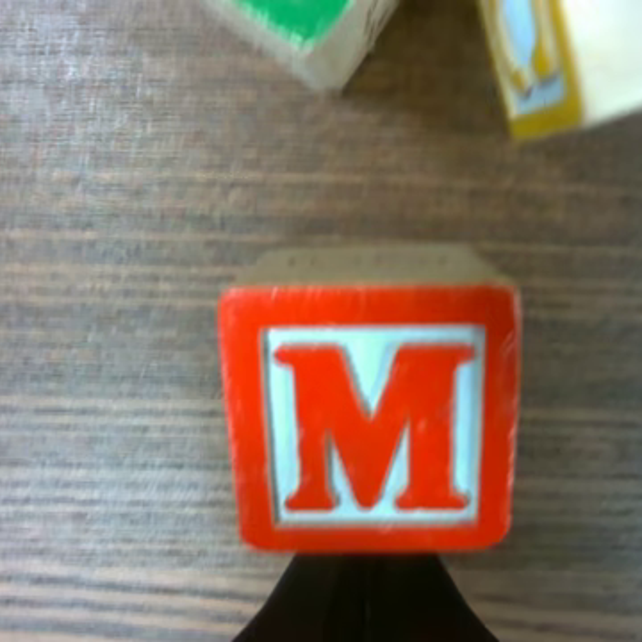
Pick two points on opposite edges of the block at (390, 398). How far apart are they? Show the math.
Actual size ~ 3.1 cm
Endpoints: (225, 398), (518, 398)
Size in the image = 518 - 225 = 293 px
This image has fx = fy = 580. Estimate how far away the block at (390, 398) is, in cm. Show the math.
Depth = focal length * actual size / size in the image = 580 * 3.1 / 293 = 6.1 cm
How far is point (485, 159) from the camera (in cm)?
8.1
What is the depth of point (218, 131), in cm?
8.1
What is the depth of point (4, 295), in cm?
8.7
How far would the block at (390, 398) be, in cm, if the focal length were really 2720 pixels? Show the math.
Depth = focal length * actual size / size in the image = 2720 * 3.1 / 293 = 28.8 cm
